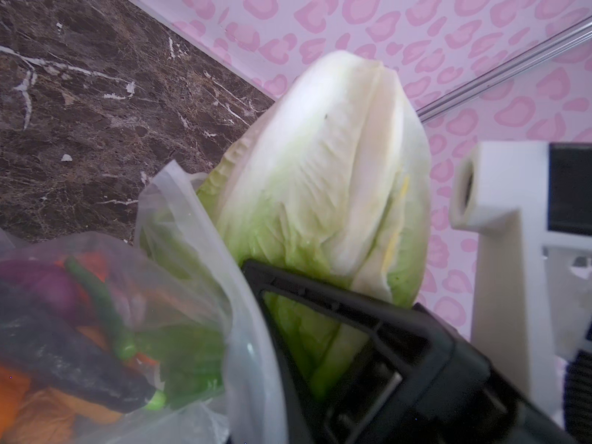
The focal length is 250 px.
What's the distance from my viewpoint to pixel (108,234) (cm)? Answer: Roughly 27 cm.
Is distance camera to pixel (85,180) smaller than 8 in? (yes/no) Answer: No.
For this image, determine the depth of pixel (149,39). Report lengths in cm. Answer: Roughly 39 cm.
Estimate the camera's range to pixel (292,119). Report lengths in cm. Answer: Roughly 11 cm.
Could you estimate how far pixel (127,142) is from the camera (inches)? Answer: Roughly 12 in.
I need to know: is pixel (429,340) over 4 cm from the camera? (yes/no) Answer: Yes.
